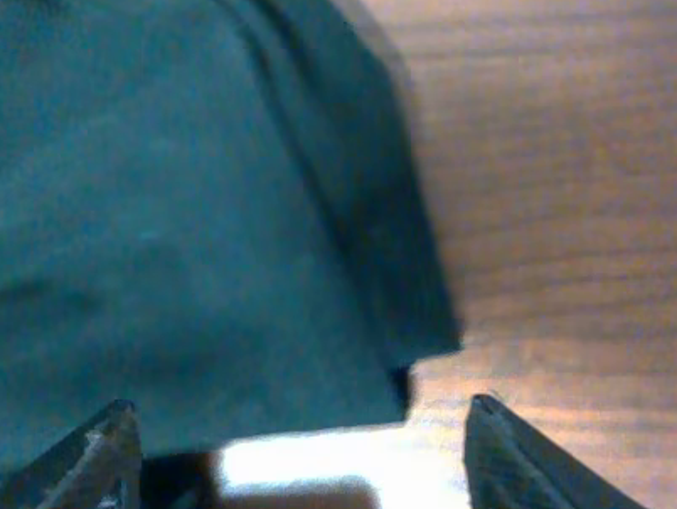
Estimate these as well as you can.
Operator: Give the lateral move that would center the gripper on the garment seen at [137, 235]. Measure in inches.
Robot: Left by 2.1 inches
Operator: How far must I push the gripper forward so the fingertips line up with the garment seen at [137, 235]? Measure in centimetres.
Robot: Approximately 9.3 centimetres
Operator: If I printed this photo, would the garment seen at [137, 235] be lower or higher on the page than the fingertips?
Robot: Higher
